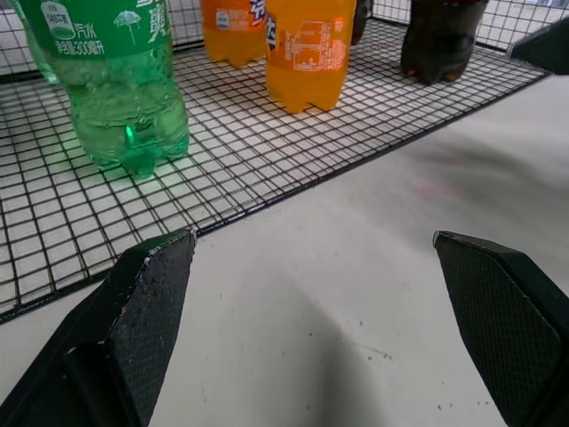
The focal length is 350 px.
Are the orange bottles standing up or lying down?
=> Standing upright
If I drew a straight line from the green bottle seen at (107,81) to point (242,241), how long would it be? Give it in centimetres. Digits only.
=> 9.6
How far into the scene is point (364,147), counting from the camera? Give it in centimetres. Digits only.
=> 22.9
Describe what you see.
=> Several plastic drink bottles, green, orange and dark brown, stand on a black wire grid over a pale surface, with two dark gripper fingers in the foreground.
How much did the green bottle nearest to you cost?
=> I can't tell its price from the picture.
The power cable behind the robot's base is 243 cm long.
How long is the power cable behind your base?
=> 243 cm
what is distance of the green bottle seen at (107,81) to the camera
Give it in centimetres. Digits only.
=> 16.0
